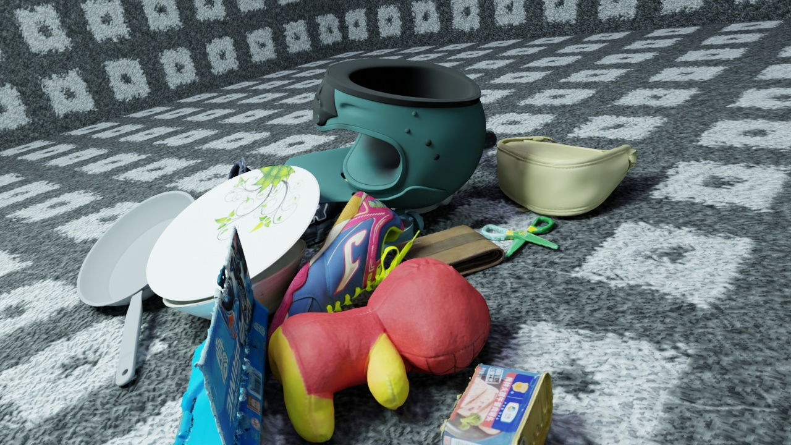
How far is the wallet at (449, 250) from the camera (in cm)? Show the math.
Endpoints: (416, 238), (502, 260)
Actual size: about 11.5 cm
Size in pixels = sqrt((502 - 416)^2 + (260 - 238)^2) = 89 px
Focal length: about 570 px
Distance from the camera = focal length * actual size / size in pixels = 570 * 11.5 / 89 = 73.7 cm
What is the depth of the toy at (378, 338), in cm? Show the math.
Endpoints: (283, 396), (484, 299)
Actual size: about 21.0 cm
Size in pixels = sqrt((484 - 283)^2 + (396 - 299)^2) = 223 px
Distance from the camera = focal length * actual size / size in pixels = 570 * 21.0 / 223 = 53.7 cm
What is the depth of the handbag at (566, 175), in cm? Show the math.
Endpoints: (496, 149), (636, 162)
Actual size: about 21.8 cm
Size in pixels = sqrt((636 - 496)^2 + (162 - 149)^2) = 141 px
Distance from the camera = focal length * actual size / size in pixels = 570 * 21.8 / 141 = 88.1 cm
